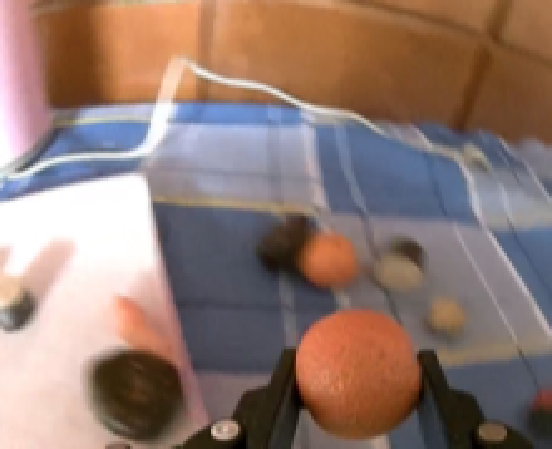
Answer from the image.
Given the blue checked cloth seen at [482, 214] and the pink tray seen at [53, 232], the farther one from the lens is the blue checked cloth.
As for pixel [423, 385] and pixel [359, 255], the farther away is pixel [359, 255].
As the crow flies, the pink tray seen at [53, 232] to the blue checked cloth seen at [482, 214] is 40.9 cm.
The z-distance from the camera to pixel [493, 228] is 34.1 cm.
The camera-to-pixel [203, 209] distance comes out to 31.3 cm.
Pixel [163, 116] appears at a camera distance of 43.8 cm.
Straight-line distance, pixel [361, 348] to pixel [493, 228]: 32.2 cm.
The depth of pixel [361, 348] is 9.1 cm.
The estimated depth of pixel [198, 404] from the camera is 15.6 cm.
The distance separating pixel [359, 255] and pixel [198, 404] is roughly 18.1 cm.
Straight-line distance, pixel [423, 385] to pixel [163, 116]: 43.2 cm.
